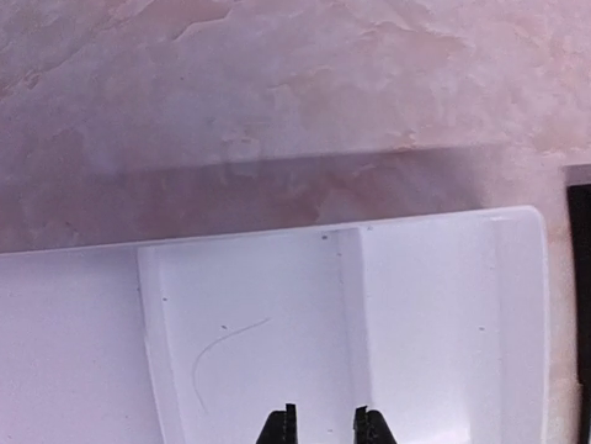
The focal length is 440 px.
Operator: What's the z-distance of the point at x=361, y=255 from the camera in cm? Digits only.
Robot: 18.9
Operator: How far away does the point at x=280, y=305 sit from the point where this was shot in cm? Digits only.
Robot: 18.3
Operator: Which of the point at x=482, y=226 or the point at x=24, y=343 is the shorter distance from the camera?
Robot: point at x=24, y=343
